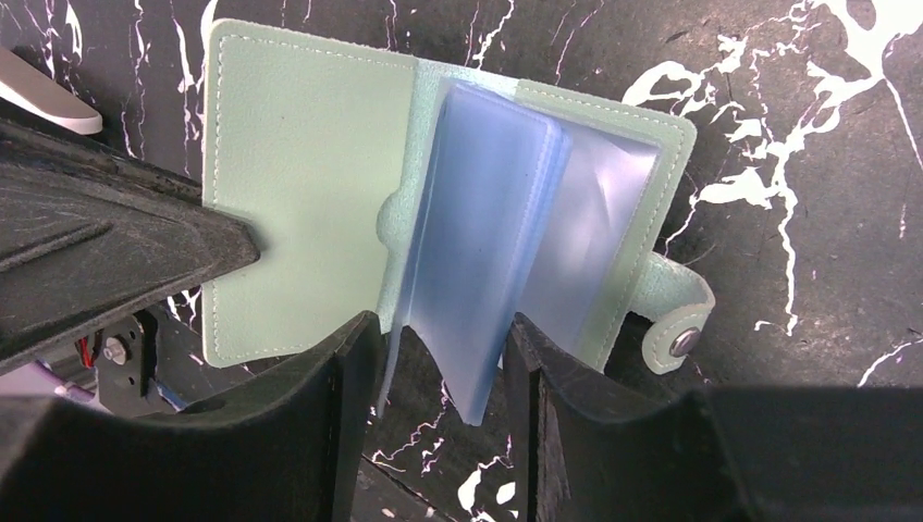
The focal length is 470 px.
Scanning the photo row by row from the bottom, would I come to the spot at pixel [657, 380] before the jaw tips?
Yep.

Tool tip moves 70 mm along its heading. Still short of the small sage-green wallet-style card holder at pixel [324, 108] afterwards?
Nope.

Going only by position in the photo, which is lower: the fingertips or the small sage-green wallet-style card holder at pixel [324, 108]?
The fingertips.

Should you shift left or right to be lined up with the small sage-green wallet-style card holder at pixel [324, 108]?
Left.

